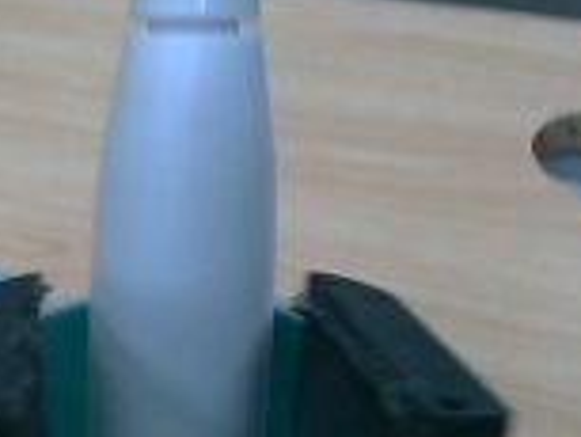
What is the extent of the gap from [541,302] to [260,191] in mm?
188

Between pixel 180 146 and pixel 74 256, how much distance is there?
18.3 centimetres

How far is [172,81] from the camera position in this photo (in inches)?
3.48

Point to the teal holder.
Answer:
(62, 385)

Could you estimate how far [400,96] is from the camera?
33.2cm

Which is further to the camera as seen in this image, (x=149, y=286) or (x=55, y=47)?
(x=55, y=47)

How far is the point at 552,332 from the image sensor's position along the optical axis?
0.837 ft

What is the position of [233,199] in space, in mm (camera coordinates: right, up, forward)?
(-6, 2, 91)

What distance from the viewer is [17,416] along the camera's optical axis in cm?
7.0

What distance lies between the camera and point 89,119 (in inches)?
12.33

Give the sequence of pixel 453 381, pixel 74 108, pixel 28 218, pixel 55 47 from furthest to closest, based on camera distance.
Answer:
pixel 55 47, pixel 74 108, pixel 28 218, pixel 453 381

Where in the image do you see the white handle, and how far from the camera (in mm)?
[184,347], 89 mm

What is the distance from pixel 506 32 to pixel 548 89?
0.038 meters

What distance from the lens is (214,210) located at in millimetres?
89

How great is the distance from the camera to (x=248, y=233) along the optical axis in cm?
9.2

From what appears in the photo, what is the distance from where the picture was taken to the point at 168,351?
0.292 ft

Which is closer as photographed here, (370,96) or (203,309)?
(203,309)

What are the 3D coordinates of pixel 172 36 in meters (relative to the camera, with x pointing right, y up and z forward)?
(-0.013, 0.019, 0.089)

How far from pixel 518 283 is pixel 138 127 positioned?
0.652ft
